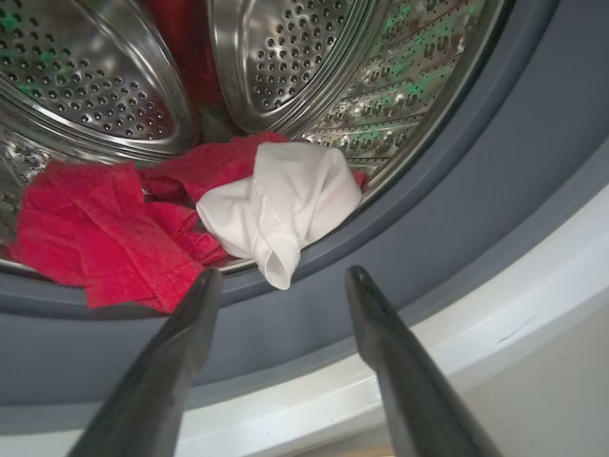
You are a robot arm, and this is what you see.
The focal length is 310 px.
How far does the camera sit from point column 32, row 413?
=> 15 cm
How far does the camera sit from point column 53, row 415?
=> 15 cm
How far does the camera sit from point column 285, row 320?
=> 21 cm
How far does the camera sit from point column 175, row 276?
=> 20 cm
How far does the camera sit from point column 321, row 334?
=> 20 cm
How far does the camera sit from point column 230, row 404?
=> 19 cm
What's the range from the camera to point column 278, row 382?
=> 19 cm
